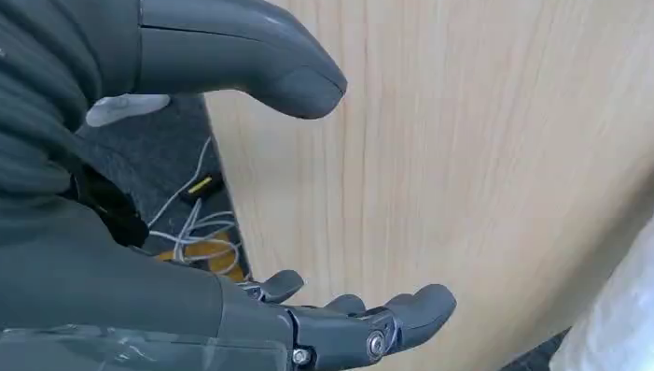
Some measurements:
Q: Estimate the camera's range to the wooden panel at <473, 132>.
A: 0.281 m
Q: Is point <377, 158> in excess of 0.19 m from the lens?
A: yes
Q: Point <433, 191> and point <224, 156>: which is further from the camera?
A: point <433, 191>
